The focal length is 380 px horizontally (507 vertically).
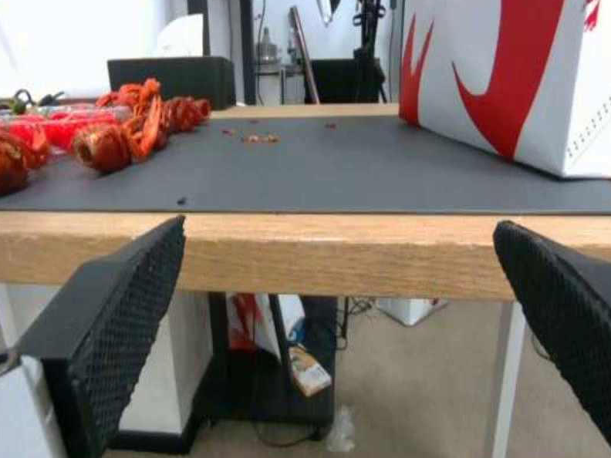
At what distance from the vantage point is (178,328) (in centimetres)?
110.6

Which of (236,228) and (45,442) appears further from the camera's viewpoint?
(236,228)

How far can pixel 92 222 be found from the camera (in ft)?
0.65

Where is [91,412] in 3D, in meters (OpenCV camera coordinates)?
(-0.048, 0.031, 0.085)

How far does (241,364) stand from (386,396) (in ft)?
1.64

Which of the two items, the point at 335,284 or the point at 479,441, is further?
the point at 479,441

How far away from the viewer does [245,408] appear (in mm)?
1156

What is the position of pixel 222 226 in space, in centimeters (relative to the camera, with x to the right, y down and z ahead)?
(-4.1, -0.1, 18.9)

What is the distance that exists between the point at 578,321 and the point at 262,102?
1.92 metres

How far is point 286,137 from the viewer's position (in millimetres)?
417

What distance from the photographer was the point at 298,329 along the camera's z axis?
4.656 feet

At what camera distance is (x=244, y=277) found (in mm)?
180

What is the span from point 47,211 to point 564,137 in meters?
0.30

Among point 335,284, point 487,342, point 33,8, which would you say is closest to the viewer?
point 335,284

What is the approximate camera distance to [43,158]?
0.27m

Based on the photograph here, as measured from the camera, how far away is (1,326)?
39.92 inches

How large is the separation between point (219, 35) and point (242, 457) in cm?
94.1

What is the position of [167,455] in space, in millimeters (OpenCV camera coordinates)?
(-404, 496, 1111)

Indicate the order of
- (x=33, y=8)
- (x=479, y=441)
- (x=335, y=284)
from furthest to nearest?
(x=479, y=441) → (x=33, y=8) → (x=335, y=284)

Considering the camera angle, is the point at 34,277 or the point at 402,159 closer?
the point at 34,277

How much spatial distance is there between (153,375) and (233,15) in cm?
90.1

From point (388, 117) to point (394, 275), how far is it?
0.41m

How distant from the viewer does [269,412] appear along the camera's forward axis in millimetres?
1141
